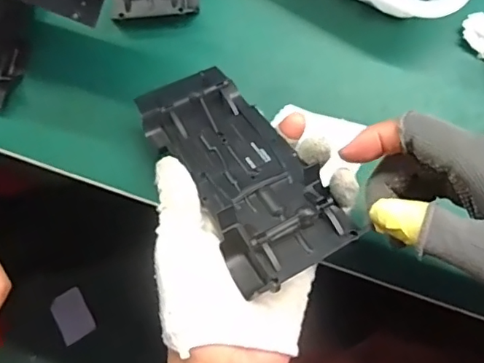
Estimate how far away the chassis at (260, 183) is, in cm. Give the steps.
Edge pixels: (186, 76), (304, 270)
Real size ≈ 14.9 cm
Size in pixels = sqrt((304 - 186)^2 + (270 - 76)^2) = 227 px
Focal length ≈ 520 px
Distance from the camera = focal length * real size / size in pixels = 520 * 14.9 / 227 = 34.1 cm
